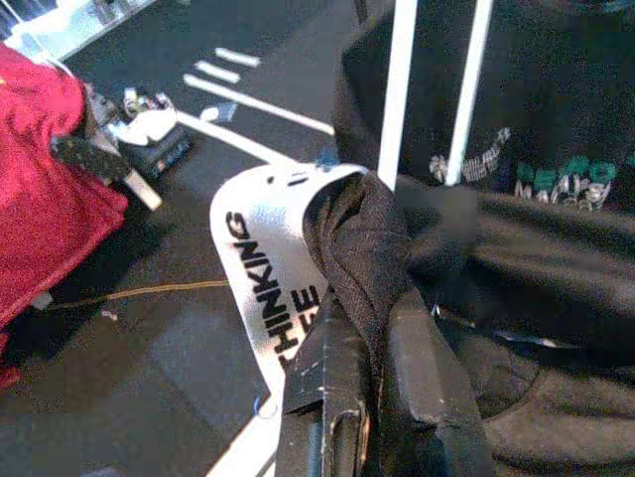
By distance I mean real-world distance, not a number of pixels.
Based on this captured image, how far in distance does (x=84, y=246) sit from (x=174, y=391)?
20.04 inches

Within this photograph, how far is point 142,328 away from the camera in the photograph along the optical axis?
0.96m

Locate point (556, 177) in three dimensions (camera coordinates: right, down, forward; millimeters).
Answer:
(208, -54, 355)

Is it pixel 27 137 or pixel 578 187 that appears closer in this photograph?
pixel 578 187

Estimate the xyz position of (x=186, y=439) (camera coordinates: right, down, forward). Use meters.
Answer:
(-0.282, 0.419, 0.836)

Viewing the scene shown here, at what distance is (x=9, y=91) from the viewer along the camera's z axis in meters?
1.09

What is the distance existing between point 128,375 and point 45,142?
2.067ft

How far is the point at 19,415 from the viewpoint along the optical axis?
931 mm

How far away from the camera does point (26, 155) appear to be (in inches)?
40.76

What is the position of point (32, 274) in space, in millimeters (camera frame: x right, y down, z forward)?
(-757, 95, 1049)

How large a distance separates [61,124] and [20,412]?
2.337 ft

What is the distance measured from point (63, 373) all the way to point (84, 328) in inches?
4.30

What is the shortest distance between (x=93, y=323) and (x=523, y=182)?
1.02m

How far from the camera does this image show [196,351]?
0.91 meters

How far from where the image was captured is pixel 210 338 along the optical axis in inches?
36.14

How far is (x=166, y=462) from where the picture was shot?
82.1 centimetres

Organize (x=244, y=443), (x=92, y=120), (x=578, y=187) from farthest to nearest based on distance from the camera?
1. (x=92, y=120)
2. (x=244, y=443)
3. (x=578, y=187)

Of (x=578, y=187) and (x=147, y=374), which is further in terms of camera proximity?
(x=147, y=374)

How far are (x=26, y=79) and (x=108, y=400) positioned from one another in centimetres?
96.4

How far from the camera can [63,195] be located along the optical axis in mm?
1080

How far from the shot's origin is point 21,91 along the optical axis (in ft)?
3.71

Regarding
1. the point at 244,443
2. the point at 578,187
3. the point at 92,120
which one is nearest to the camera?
the point at 578,187

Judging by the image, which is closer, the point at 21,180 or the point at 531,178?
the point at 531,178
